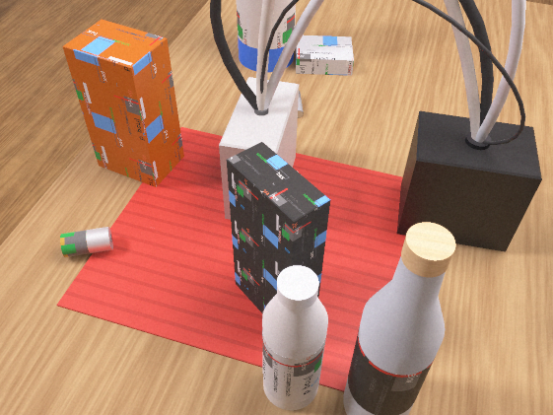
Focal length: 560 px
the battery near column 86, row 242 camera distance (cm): 59.8
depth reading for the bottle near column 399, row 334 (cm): 37.4
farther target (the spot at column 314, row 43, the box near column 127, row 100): spot at column 314, row 43
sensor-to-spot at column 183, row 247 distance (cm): 62.3
